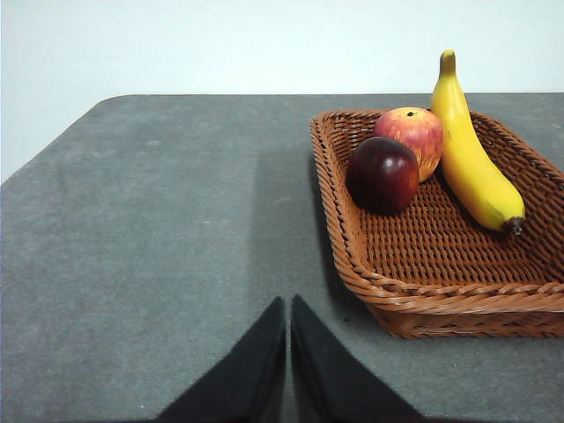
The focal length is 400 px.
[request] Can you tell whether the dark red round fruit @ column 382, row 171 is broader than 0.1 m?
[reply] nope
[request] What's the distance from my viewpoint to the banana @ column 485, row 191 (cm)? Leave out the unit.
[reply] 33.0
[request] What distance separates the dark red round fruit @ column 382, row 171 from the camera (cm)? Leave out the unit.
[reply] 33.2
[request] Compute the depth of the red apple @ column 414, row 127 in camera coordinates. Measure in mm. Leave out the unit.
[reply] 370
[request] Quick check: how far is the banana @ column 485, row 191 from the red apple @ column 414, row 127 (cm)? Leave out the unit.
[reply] 8.6
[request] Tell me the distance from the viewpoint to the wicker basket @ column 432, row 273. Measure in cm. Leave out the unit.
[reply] 29.7
